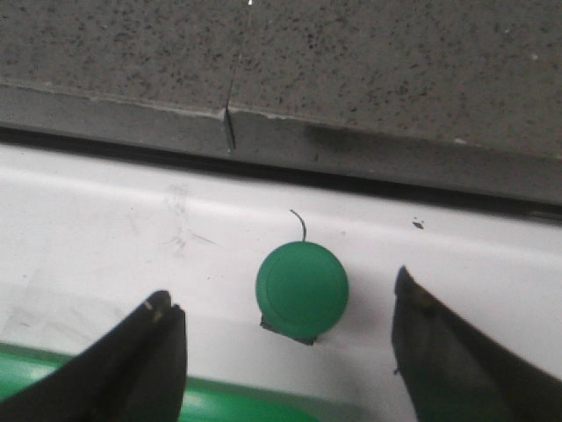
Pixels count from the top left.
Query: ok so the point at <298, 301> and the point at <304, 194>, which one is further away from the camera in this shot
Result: the point at <304, 194>
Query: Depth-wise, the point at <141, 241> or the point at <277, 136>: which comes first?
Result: the point at <277, 136>
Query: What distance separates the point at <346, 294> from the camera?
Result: about 181 millimeters
